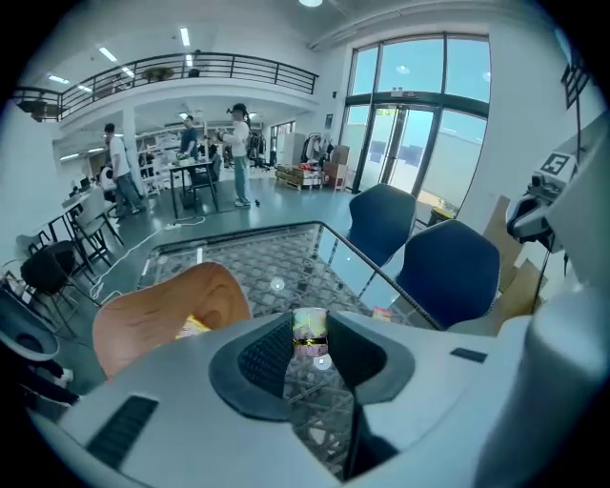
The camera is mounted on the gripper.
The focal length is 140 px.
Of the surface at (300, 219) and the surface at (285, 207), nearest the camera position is the surface at (300, 219).
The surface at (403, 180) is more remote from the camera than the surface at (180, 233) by 3.9 feet.
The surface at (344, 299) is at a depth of 1.0 feet.
